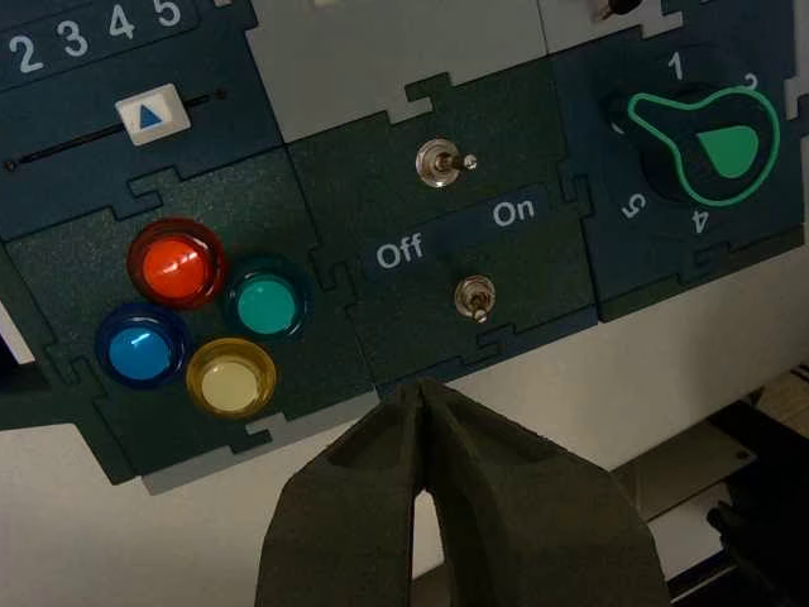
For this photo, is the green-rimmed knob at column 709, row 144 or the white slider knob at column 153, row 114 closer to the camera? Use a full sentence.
Of the green-rimmed knob at column 709, row 144 and the white slider knob at column 153, row 114, nearest the camera position is the white slider knob.
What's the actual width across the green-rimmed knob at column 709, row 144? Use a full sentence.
Edge to edge, the green-rimmed knob at column 709, row 144 spans 49 millimetres.
